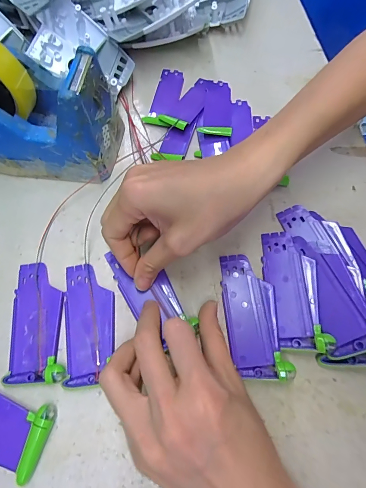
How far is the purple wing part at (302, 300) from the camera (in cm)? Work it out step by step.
Edge pixels: (279, 232), (310, 350)
Real size ≈ 9.2 cm
Size in the image = √((310 − 279)² + (350 − 232)²) = 122 px
Focal length ≈ 310 px
Depth = focal length × real size ÷ size in the image = 310 × 9.2 ÷ 122 = 23.4 cm
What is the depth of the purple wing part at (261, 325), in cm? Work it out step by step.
Edge pixels: (233, 255), (268, 379)
Real size ≈ 9.6 cm
Size in the image = √((268 − 233)² + (379 − 255)²) = 129 px
Depth = focal length × real size ÷ size in the image = 310 × 9.6 ÷ 129 = 23.1 cm
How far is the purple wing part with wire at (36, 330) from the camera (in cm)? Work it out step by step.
Edge pixels: (43, 262), (25, 383)
Real size ≈ 9.3 cm
Size in the image = √((43 − 25)² + (383 − 262)²) = 122 px
Depth = focal length × real size ÷ size in the image = 310 × 9.3 ÷ 122 = 23.6 cm
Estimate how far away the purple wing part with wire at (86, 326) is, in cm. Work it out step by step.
Edge pixels: (89, 264), (87, 386)
Real size ≈ 9.3 cm
Size in the image = √((89 − 87)² + (386 − 264)²) = 122 px
Depth = focal length × real size ÷ size in the image = 310 × 9.3 ÷ 122 = 23.6 cm
